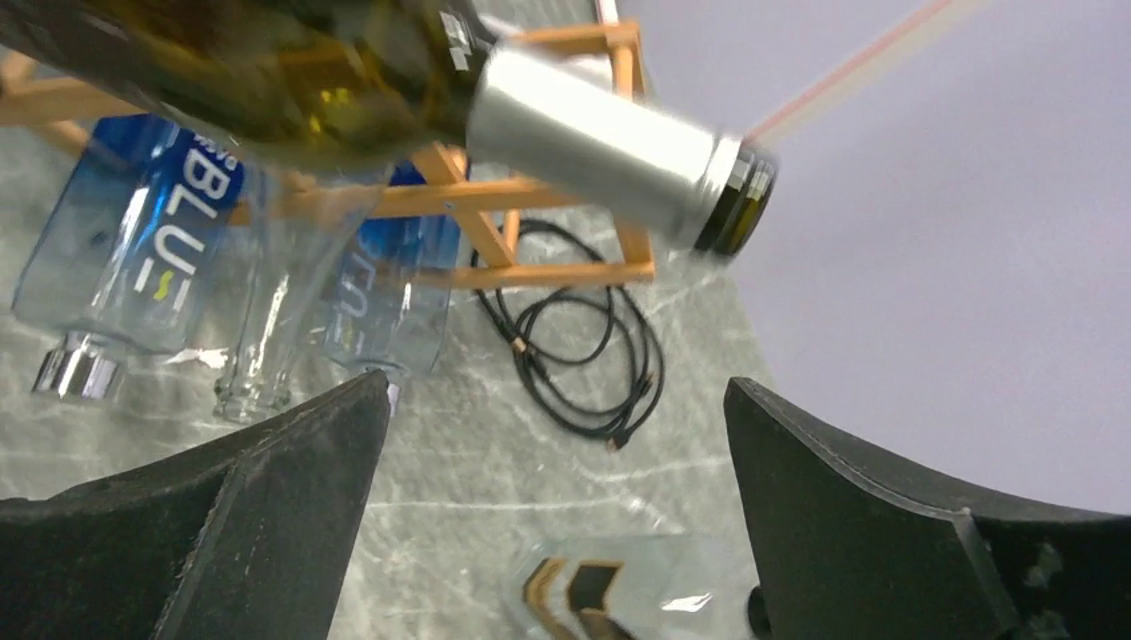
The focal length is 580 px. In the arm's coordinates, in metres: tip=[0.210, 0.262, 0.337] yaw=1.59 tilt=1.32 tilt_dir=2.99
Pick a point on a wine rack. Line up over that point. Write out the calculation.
Wine rack: pixel (48, 103)
Where the gripper would land: (316, 497)
Gap right in the image ≈ -0.179 m
Gap up in the image ≈ 0.174 m
Image right, in the arm's axes = (cos(yaw), sin(yaw)) = (cos(1.59), sin(1.59)) = (-0.019, 1.000)
Image up, in the arm's axes = (-sin(yaw), cos(yaw)) = (-1.000, -0.019)
Move = gap right · image right + gap up · image up = -0.179 · (-0.019, 1.000) + 0.174 · (-1.000, -0.019) = (-0.171, -0.182) m
New position = tip + move = (0.210, 0.262) + (-0.171, -0.182) = (0.039, 0.080) m
Length of the move = √((-0.171)² + (-0.182)²) = 0.250 m
Lined up before the move (within 0.02 m)? 0.250 ≥ 0.02, so no
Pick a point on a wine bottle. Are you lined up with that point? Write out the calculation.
Wine bottle: pixel (327, 83)
Where the gripper would land: (316, 497)
Gap right in the image ≈ -0.067 m
Gap up in the image ≈ 0.054 m
Image right, in the arm's axes = (cos(yaw), sin(yaw)) = (cos(1.59), sin(1.59)) = (-0.019, 1.000)
Image up, in the arm's axes = (-sin(yaw), cos(yaw)) = (-1.000, -0.019)
Move = gap right · image right + gap up · image up = -0.067 · (-0.019, 1.000) + 0.054 · (-1.000, -0.019) = (-0.053, -0.068) m
New position = tip + move = (0.210, 0.262) + (-0.053, -0.068) = (0.157, 0.194) m
Length of the move = √((-0.053)² + (-0.068)²) = 0.086 m
Lined up (within 0.02 m)? 0.086 ≥ 0.02, so no
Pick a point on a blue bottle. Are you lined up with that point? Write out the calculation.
Blue bottle: pixel (111, 290)
Where the gripper would land: (316, 497)
Gap right in the image ≈ -0.131 m
Gap up in the image ≈ 0.086 m
Image right, in the arm's axes = (cos(yaw), sin(yaw)) = (cos(1.59), sin(1.59)) = (-0.019, 1.000)
Image up, in the arm's axes = (-sin(yaw), cos(yaw)) = (-1.000, -0.019)
Move = gap right · image right + gap up · image up = -0.131 · (-0.019, 1.000) + 0.086 · (-1.000, -0.019) = (-0.084, -0.133) m
New position = tip + move = (0.210, 0.262) + (-0.084, -0.133) = (0.126, 0.129) m
Length of the move = √((-0.084)² + (-0.133)²) = 0.157 m
Lined up (within 0.02 m)? 0.157 ≥ 0.02, so no
